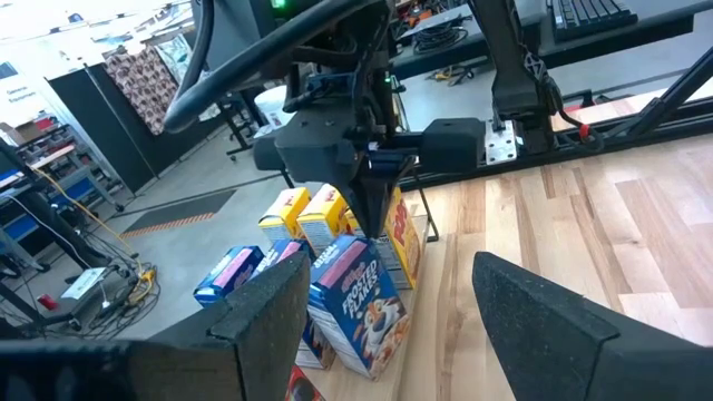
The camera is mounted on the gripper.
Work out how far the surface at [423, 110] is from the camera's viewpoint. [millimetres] 3473 mm
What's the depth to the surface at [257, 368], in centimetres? 6.7 cm
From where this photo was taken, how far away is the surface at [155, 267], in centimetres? 289.6 cm
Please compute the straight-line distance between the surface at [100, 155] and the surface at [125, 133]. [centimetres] 42.8 cm
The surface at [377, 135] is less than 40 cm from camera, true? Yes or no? Yes
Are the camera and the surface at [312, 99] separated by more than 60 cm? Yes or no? No
